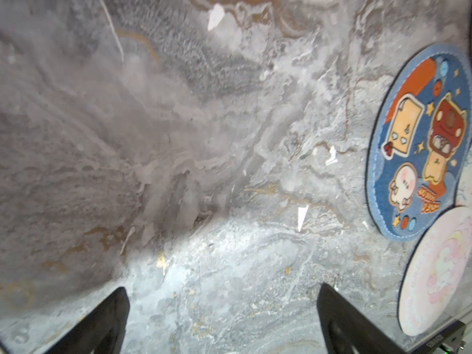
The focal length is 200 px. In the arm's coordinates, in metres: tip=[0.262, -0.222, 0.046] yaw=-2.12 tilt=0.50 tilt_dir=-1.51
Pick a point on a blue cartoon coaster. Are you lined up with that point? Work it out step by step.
Blue cartoon coaster: pixel (421, 134)
Spot straight below the gripper: (203, 257)
Gap right in the picture ≈ 0.220 m
Gap up in the picture ≈ 0.070 m
Picture right, in the arm's axes = (cos(yaw), sin(yaw)) = (cos(-2.12), sin(-2.12)) = (-0.522, -0.853)
Picture up, in the arm's axes = (-sin(yaw), cos(yaw)) = (0.853, -0.522)
Move = gap right * picture right + gap up * picture up = 0.220 * (-0.522, -0.853) + 0.070 * (0.853, -0.522) = (-0.055, -0.224) m
New position = tip + move = (0.262, -0.222) + (-0.055, -0.224) = (0.207, -0.446) m
Distance to move = sqrt((-0.055)^2 + (-0.224)^2) = 0.231 m
Lined up (within 0.02 m)? 0.231 >= 0.02, so no
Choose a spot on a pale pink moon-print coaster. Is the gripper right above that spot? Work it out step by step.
Pale pink moon-print coaster: pixel (437, 264)
Spot straight below the gripper: (203, 257)
Gap right in the picture ≈ 0.321 m
Gap up in the picture ≈ -0.087 m
Picture right, in the arm's axes = (cos(yaw), sin(yaw)) = (cos(-2.12), sin(-2.12)) = (-0.522, -0.853)
Picture up, in the arm's axes = (-sin(yaw), cos(yaw)) = (0.853, -0.522)
Move = gap right * picture right + gap up * picture up = 0.321 * (-0.522, -0.853) + (-0.087) * (0.853, -0.522) = (-0.242, -0.228) m
New position = tip + move = (0.262, -0.222) + (-0.242, -0.228) = (0.020, -0.450) m
Distance to move = sqrt((-0.242)^2 + (-0.228)^2) = 0.332 m
Lined up (within 0.02 m)? 0.332 >= 0.02, so no
